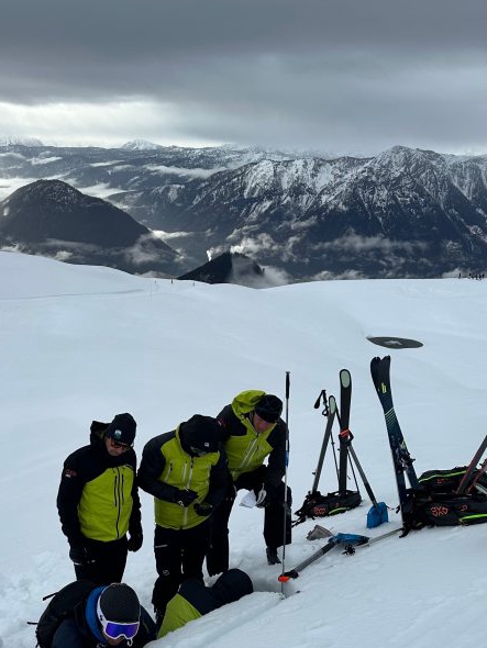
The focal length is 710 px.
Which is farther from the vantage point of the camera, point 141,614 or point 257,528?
point 257,528

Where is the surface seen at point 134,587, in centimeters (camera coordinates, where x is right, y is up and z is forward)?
(-131, -316, 824)

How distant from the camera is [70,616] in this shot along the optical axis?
18.7 ft

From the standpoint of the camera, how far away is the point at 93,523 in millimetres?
6413

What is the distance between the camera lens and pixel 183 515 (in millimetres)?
6836

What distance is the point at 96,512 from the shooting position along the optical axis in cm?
638

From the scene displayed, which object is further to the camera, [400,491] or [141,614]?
[400,491]

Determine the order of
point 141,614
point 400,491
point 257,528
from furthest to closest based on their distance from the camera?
1. point 257,528
2. point 400,491
3. point 141,614

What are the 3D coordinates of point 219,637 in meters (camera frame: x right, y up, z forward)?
(-0.21, -2.66, 5.78)

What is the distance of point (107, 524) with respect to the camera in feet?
21.1

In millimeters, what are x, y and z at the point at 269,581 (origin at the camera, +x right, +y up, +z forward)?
(288, -2800, 7470)

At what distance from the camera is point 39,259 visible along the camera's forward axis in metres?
55.5

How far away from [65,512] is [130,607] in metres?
1.31

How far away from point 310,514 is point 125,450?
3.82m

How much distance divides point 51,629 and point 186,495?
5.58 ft

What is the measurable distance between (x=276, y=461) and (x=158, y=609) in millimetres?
1958

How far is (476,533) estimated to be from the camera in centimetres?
713

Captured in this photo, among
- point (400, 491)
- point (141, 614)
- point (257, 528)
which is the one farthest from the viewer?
point (257, 528)

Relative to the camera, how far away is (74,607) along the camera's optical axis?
577cm

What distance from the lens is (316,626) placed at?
530 cm

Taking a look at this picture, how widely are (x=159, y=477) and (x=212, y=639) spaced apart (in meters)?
1.62

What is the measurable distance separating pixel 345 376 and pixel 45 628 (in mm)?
4733
